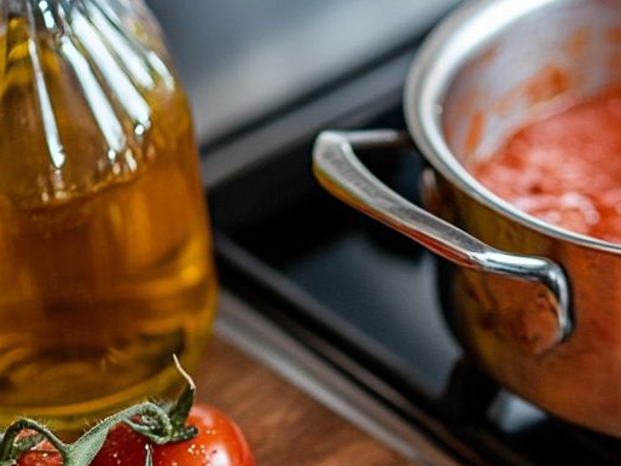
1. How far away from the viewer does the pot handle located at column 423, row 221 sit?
86.9cm.
